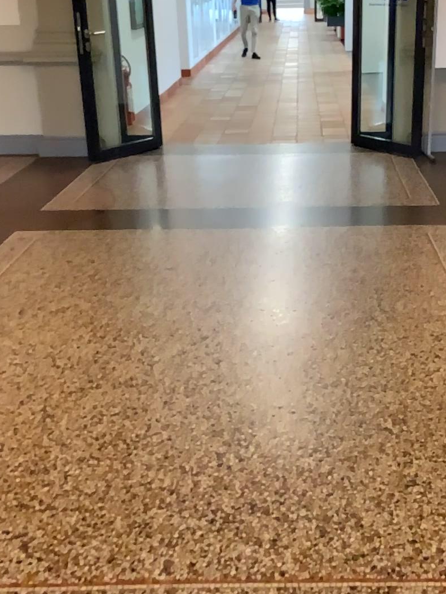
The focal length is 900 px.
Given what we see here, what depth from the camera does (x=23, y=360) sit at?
378 cm

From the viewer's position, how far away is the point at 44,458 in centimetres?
299

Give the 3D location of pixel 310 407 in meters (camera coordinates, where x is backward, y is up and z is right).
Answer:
(-3.26, -0.40, 0.32)

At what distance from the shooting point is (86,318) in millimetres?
4207

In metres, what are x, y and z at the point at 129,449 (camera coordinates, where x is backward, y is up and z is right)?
(-3.02, -0.51, -0.31)

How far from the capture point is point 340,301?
4285 millimetres

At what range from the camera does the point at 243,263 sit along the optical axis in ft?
16.0

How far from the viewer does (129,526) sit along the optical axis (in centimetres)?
259

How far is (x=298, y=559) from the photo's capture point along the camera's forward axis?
7.87ft

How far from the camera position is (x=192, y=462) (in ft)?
9.57

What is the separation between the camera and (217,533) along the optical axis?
2.53 meters
